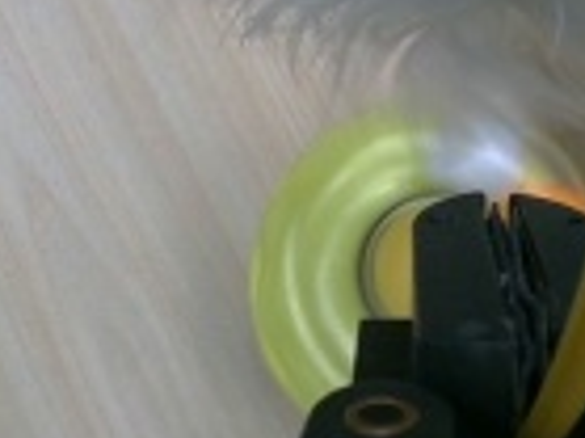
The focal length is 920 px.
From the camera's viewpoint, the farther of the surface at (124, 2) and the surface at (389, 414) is the surface at (124, 2).
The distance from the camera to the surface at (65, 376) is 27cm.
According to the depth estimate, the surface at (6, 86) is 27cm from the camera.
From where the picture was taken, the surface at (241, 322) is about 27cm away.
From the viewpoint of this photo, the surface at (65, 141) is 27cm away.
